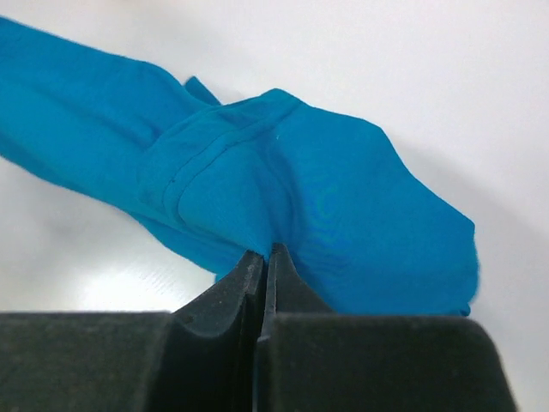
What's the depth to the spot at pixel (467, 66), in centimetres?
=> 35.9 centimetres.
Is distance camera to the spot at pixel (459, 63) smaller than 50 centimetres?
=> Yep.
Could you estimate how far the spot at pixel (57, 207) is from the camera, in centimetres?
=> 38.0 centimetres.
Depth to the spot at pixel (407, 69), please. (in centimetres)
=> 36.5 centimetres.
